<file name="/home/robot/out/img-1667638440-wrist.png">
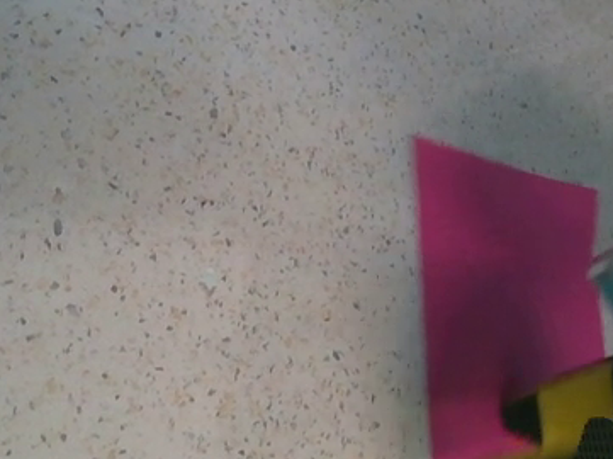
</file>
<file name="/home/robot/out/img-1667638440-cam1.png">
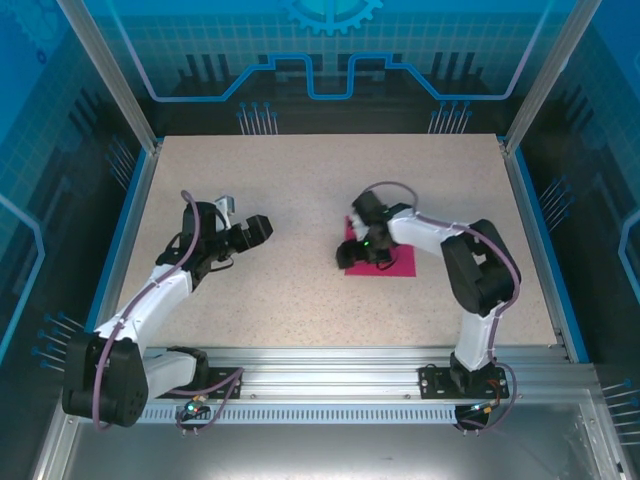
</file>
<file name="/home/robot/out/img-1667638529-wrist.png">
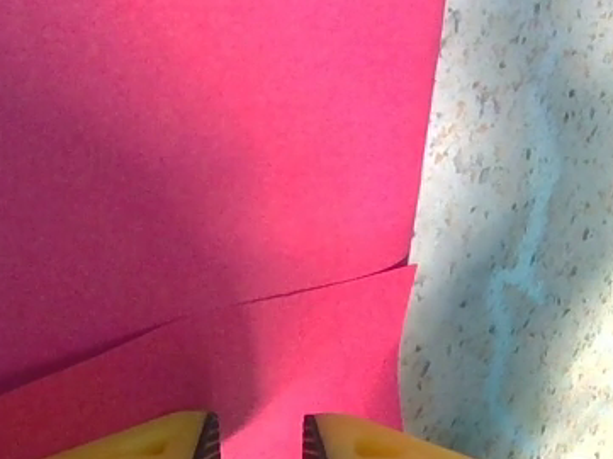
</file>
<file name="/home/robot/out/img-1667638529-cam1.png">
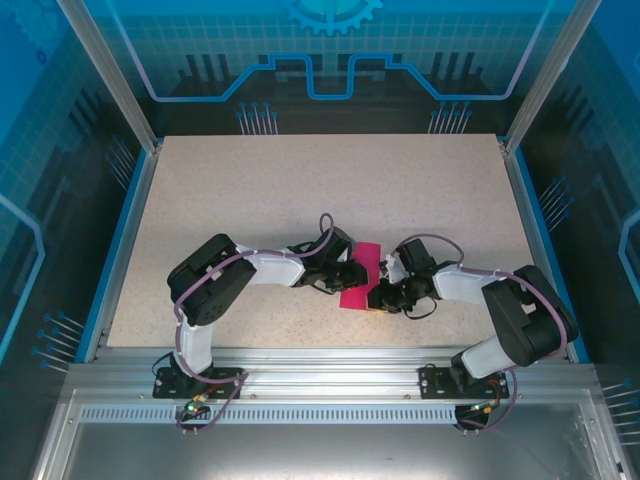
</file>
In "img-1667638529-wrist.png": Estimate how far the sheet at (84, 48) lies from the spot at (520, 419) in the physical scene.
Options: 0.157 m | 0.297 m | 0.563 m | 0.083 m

0.157 m

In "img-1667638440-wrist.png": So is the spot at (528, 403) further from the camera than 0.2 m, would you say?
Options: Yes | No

Yes

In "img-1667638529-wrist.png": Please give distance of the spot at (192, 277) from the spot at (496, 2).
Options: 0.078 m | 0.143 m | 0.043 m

0.078 m

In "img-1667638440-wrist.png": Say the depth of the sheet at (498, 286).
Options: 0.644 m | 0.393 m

0.393 m

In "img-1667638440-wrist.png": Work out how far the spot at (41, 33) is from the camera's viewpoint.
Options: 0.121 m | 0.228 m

0.228 m

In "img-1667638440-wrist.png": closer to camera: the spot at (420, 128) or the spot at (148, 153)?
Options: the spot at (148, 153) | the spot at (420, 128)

the spot at (148, 153)

